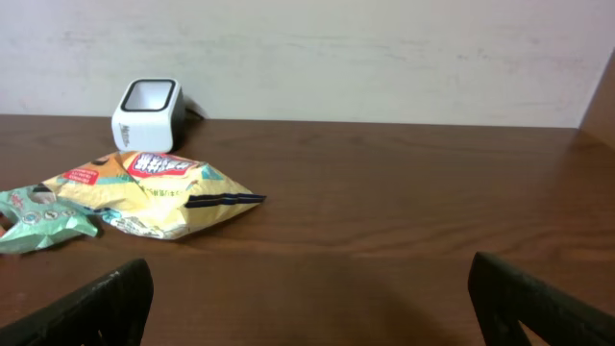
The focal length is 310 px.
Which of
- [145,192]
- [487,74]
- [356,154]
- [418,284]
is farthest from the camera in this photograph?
[487,74]

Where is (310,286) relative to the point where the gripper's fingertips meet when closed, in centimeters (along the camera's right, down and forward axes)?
(0.6, 7.2, 19.3)

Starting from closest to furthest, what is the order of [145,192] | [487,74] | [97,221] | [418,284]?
[418,284] < [145,192] < [97,221] < [487,74]

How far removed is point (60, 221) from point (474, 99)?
0.660 m

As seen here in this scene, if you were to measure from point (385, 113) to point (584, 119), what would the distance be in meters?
0.385

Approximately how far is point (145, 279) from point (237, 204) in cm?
26.5

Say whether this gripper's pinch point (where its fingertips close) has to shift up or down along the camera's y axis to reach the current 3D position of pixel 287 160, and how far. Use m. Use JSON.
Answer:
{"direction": "up", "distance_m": 0.053}

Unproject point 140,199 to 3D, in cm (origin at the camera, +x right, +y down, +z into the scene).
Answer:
(-17.3, 2.9, 32.8)

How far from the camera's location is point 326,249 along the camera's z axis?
32.8 cm

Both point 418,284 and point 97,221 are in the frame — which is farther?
point 97,221

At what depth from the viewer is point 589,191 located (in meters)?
0.425

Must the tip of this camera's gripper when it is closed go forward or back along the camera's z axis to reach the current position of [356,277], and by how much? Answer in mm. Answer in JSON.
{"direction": "forward", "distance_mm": 204}

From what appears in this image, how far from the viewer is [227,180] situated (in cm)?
34.8

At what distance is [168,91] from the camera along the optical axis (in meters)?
0.503

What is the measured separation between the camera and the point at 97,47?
0.548m

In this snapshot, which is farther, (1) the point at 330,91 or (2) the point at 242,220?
(1) the point at 330,91

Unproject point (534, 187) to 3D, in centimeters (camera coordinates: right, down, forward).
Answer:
(32.2, 2.3, 43.2)

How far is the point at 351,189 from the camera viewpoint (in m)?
0.420

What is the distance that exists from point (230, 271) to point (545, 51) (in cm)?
62.9

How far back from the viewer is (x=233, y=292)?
0.282 metres

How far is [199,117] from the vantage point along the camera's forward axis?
61.6 centimetres

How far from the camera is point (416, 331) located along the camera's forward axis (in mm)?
253

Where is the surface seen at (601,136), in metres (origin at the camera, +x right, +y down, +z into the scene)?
(0.542, -0.064, 0.565)

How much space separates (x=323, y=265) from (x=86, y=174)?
27.8 centimetres

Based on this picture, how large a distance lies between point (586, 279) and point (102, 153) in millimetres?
642

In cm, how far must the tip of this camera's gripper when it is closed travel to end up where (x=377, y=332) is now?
19.3
